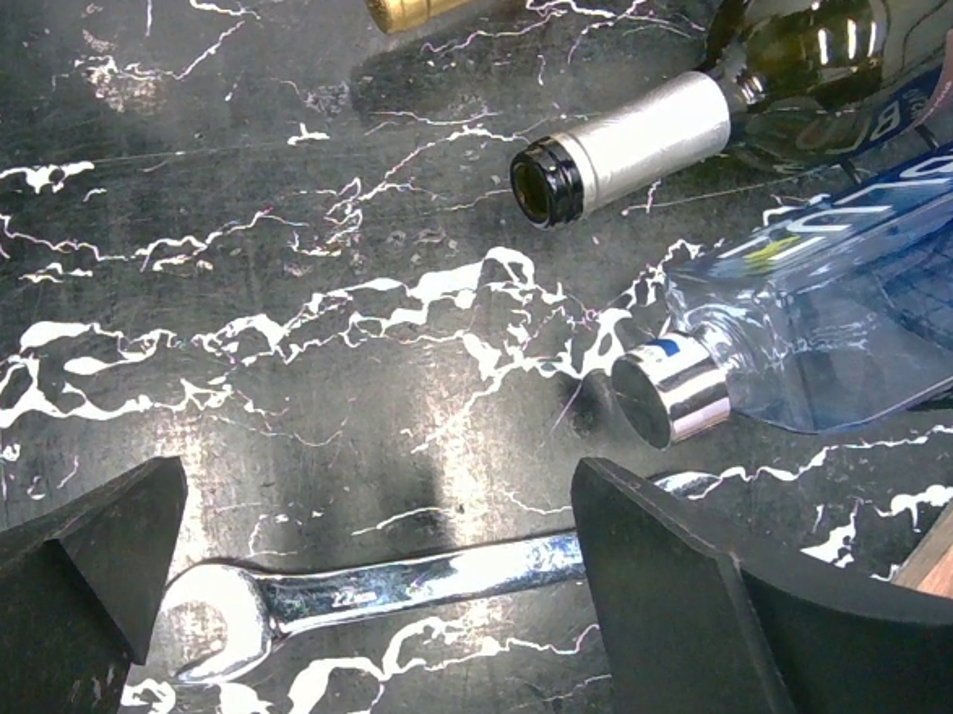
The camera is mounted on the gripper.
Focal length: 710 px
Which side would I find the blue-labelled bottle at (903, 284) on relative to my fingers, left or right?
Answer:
right
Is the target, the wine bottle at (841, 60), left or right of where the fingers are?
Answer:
right
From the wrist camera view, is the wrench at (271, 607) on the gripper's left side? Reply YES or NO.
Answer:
YES
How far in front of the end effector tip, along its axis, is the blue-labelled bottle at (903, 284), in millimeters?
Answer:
77 millimeters
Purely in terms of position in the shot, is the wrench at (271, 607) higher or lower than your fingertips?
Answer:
lower
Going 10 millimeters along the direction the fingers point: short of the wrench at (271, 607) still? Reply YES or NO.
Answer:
YES
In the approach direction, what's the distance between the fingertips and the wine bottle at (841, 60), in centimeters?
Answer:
14.0 centimeters
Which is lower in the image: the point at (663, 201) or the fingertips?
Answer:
the fingertips
